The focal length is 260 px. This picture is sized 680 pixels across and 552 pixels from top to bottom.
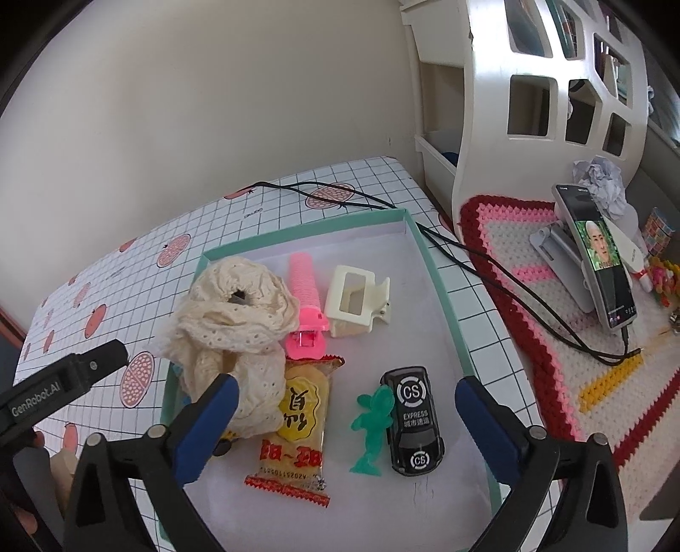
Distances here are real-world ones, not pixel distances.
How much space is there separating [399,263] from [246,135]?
39.1 cm

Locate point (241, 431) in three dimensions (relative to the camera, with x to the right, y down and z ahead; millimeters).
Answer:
(-61, 79, 133)

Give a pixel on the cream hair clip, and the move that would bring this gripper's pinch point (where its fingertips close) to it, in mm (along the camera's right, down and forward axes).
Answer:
(355, 302), offset (7, -34, 63)

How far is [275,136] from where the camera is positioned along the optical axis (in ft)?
1.336

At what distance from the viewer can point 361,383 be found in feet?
0.588

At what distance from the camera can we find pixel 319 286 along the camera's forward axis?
0.238 metres

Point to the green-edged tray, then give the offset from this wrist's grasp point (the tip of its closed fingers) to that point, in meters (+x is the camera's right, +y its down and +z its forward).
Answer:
(442, 297), offset (0.073, -0.037, 0.058)

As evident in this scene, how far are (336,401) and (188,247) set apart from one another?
0.312m

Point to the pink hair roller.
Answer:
(304, 293)

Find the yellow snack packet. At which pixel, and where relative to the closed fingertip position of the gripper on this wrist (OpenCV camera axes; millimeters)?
(298,429), offset (-29, 43, 14)

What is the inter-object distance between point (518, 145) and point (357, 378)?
0.272 metres

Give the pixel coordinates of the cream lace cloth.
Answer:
(238, 314)

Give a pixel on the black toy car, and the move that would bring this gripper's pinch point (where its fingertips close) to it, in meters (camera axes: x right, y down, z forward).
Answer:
[412, 421], offset (0.038, 0.033, 0.004)

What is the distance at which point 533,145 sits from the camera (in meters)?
0.189

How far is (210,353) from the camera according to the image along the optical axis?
0.136m

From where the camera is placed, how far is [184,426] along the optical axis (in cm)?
6.3

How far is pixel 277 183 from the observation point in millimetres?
387

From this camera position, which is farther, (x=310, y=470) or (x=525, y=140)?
(x=525, y=140)

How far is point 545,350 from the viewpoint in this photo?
16.6 centimetres

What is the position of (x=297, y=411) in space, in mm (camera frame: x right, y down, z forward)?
(-29, 70, 150)

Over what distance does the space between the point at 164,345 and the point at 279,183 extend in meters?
0.332

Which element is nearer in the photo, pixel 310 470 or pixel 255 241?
pixel 310 470

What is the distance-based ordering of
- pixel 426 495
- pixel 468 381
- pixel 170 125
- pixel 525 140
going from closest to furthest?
pixel 468 381
pixel 426 495
pixel 525 140
pixel 170 125
